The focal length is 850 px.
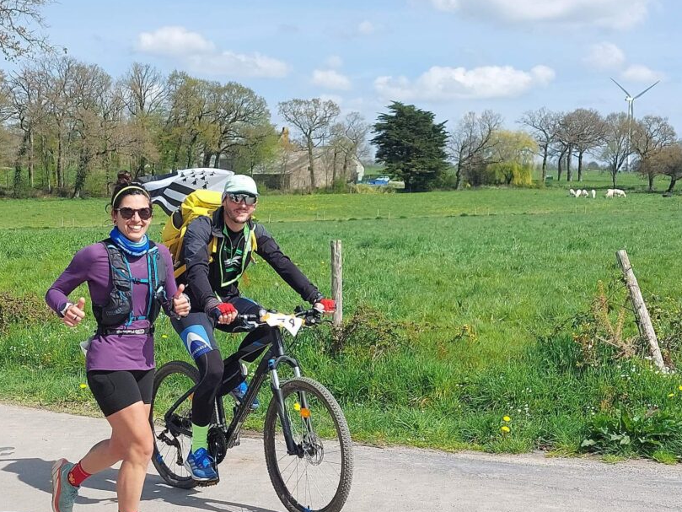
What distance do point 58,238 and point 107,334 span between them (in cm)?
2230

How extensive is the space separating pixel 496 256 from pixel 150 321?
52.2 feet

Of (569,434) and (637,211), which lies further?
(637,211)

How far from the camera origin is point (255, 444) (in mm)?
6454

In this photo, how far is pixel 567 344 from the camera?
7.93 meters

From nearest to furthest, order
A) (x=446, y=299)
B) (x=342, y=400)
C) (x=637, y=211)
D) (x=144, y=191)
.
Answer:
(x=144, y=191) → (x=342, y=400) → (x=446, y=299) → (x=637, y=211)

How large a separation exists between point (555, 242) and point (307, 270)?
888 centimetres

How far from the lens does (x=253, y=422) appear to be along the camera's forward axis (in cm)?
706

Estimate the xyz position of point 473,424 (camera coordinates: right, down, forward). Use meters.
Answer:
(1.04, 1.33, 6.67)

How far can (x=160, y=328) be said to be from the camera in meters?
10.4

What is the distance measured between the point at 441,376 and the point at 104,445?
3792mm

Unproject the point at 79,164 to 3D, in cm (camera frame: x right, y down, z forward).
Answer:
(-2384, -830, 7818)

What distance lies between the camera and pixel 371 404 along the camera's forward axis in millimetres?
7552

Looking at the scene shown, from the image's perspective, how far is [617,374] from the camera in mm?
7290

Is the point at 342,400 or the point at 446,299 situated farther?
the point at 446,299

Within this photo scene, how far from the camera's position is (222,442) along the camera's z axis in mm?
5235

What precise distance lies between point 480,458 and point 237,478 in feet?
5.70

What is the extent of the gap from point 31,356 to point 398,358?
4377mm

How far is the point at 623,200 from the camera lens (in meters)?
76.0

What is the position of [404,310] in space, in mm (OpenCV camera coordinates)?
(859, 745, 11549)

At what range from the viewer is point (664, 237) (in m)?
25.0

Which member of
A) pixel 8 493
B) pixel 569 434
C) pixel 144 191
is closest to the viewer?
pixel 144 191

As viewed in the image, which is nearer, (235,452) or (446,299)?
(235,452)
